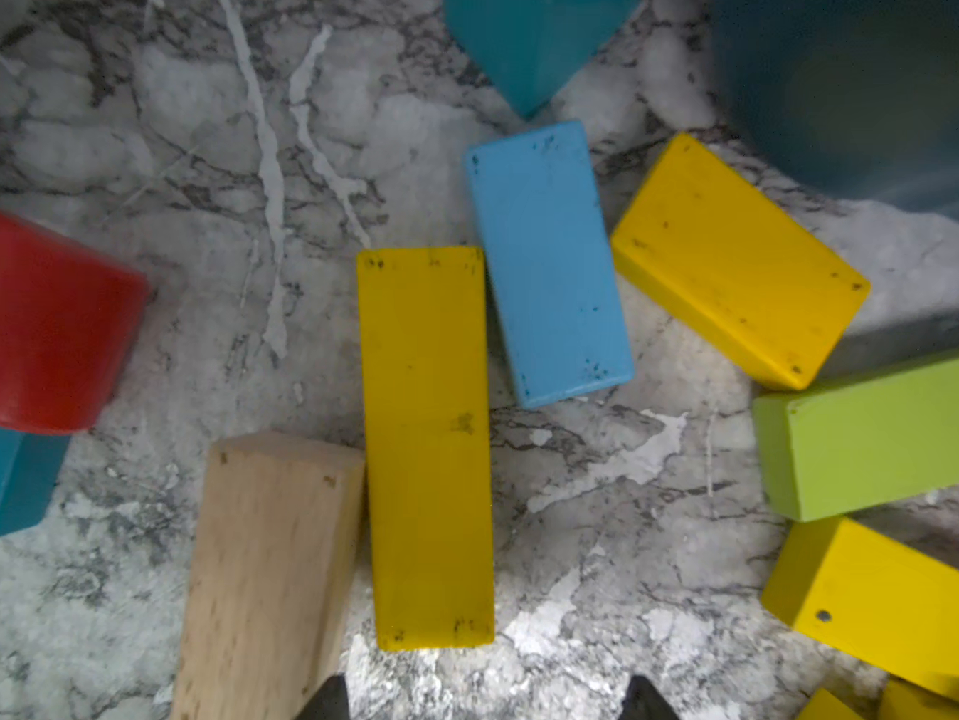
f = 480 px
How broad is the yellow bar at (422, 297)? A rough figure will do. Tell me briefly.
Roughly 28 millimeters.
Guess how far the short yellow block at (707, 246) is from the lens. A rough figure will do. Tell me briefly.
Approximately 109 millimeters.
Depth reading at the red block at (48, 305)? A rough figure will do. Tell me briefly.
The red block at (48, 305) sits about 94 millimeters away.
